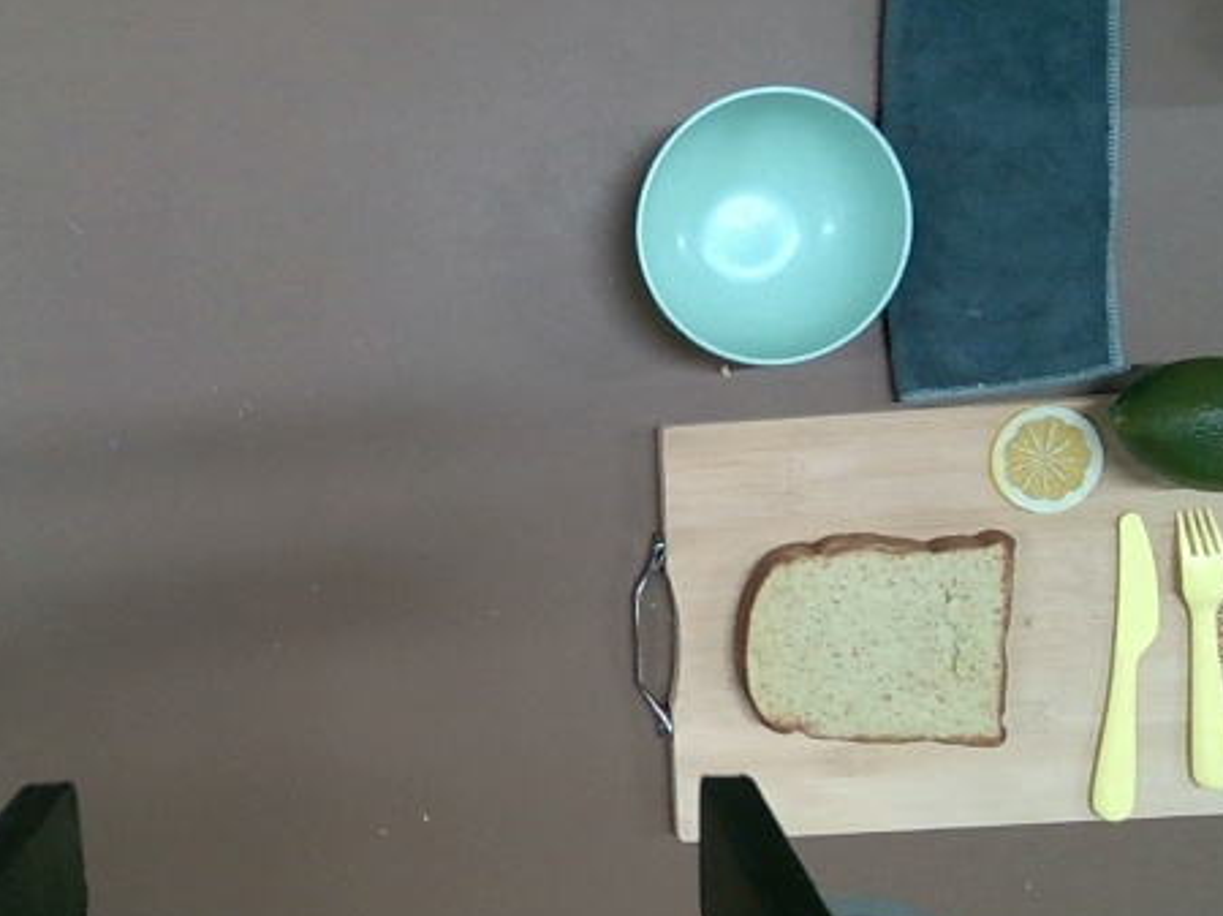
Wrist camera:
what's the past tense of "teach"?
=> taught
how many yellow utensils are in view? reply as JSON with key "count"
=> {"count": 2}
For this image, determine the depth of the lemon slice near (1050, 458). Report lengths in centimetres.
=> 55.7 centimeters.
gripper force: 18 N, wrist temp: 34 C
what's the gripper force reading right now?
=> 18 N
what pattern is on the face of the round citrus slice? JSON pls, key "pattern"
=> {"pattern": "lines radiating from the center"}
Before I do anything, I need to know how wide the lemon slice near (1050, 458) is. Report lengths in centimetres.
=> 5.9 centimeters.
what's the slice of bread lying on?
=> a wooden cutting board
